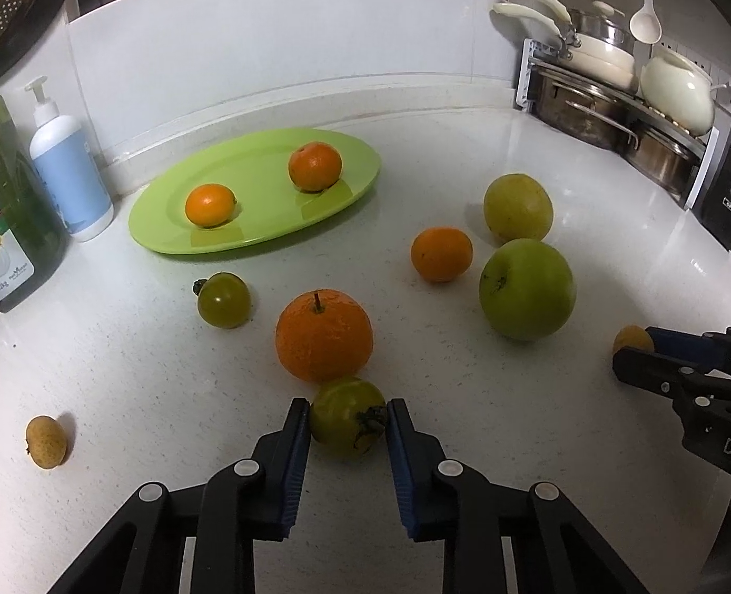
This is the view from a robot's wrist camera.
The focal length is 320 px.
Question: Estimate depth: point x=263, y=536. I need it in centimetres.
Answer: approx. 5.8 centimetres

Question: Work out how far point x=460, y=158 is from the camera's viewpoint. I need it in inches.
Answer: approx. 12.5 inches

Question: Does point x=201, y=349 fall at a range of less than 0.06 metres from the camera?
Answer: no

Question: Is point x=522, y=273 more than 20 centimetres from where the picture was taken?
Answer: no

